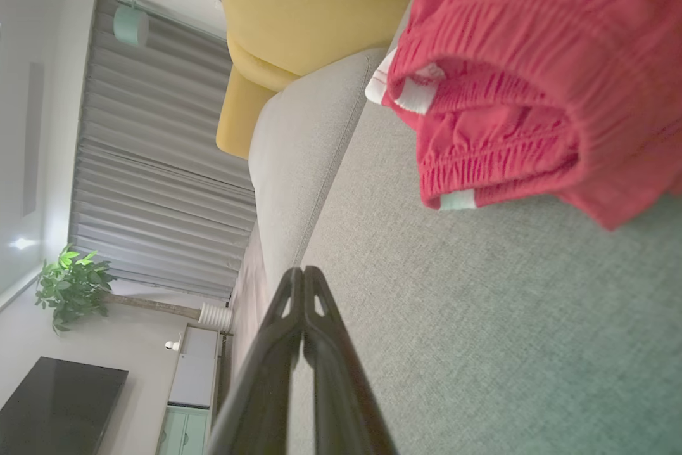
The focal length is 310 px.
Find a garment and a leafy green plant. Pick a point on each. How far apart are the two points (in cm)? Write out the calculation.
Garment: at (545, 88), depth: about 7.3 cm
Leafy green plant: at (73, 288), depth: about 300.1 cm
Offset across the image: about 230.8 cm
Depth offset = 300.1 - 7.3 = 292.8 cm
Distance = sqrt(offset across the image^2 + depth offset^2) = sqrt(230.8^2 + 292.8^2) = 372.8 cm
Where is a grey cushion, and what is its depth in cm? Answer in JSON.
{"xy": [317, 97], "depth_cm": 66.5}
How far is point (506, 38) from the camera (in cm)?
7.5
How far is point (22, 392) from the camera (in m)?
2.236
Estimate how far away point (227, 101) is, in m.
2.629
